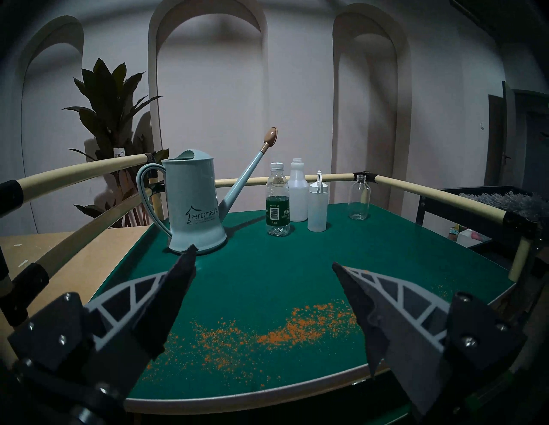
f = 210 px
1. Which of these is closer to the viewer: the surface at <445, 57> or the surface at <314, 6>?
the surface at <314, 6>
2. What is the distance between the camera and the surface at <360, 65>?
169 centimetres
3. Next: depth of the surface at <231, 142> minus depth of the surface at <103, 151>.
54 centimetres
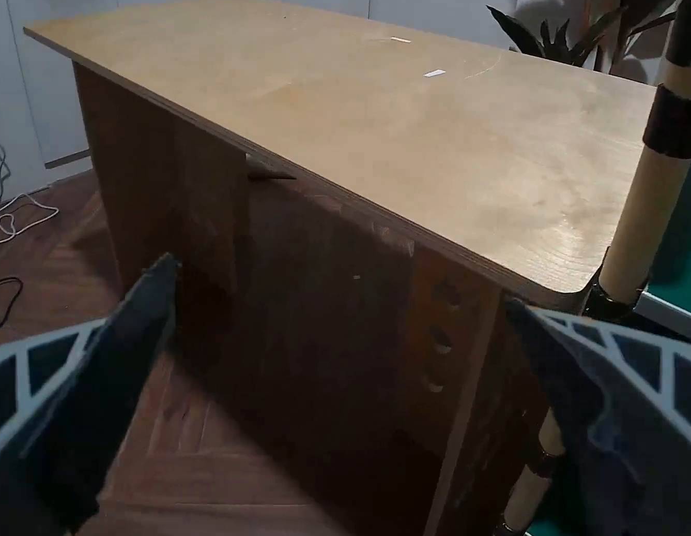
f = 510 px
4. Which of these is closer to the viewer: the surface at <599, 312> or the surface at <120, 139>?
the surface at <599, 312>
5. What is the distance between the camera and the surface at <447, 51>?
85 centimetres
6. Next: depth of the surface at <293, 271> minus depth of the surface at <29, 513>.
148 centimetres
